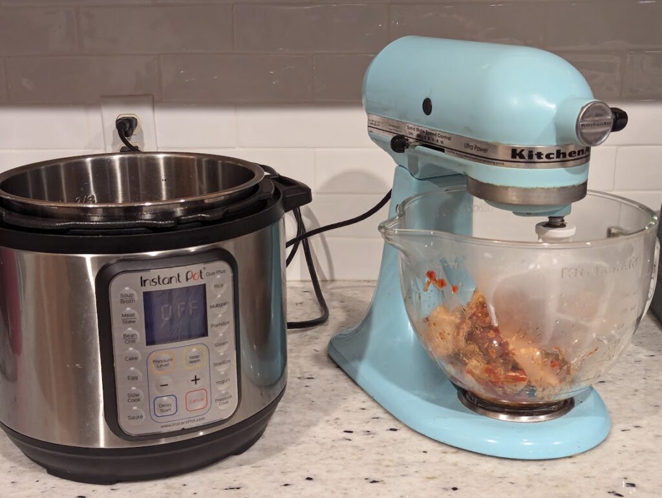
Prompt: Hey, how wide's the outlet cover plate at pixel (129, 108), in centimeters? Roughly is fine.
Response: 8 centimeters

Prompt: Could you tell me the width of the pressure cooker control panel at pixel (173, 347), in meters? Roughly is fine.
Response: 0.11 meters

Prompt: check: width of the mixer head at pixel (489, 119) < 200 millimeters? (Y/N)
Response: Y

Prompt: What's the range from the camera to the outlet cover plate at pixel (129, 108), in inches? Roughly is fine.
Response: 62 inches

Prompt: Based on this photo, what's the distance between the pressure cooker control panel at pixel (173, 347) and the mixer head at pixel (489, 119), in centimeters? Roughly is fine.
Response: 34 centimeters

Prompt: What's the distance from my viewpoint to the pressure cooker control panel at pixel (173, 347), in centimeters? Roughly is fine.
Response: 107 centimeters

